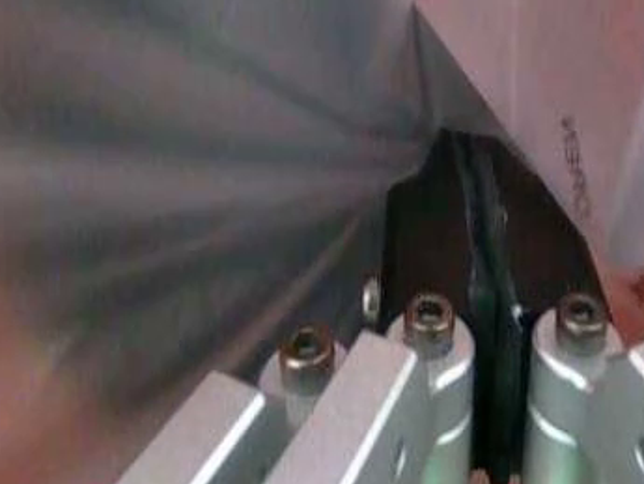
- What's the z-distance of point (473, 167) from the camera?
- 125 millimeters.
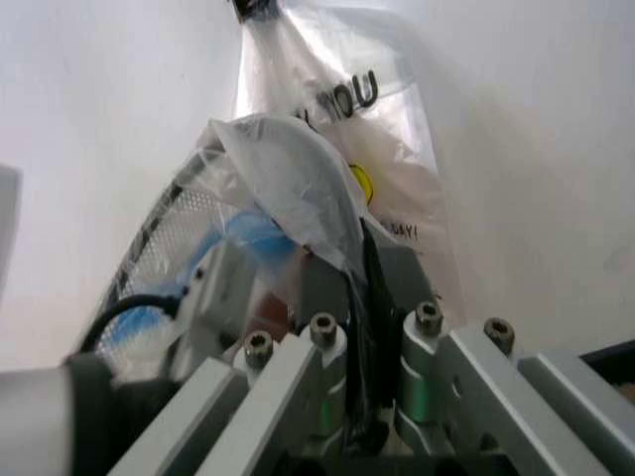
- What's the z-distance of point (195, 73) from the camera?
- 429 millimeters.
